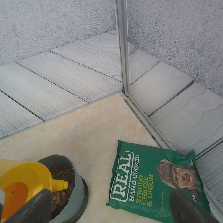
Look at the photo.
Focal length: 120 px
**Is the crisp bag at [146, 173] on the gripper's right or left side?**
Right.

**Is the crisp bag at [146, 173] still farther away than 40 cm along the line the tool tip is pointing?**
nope

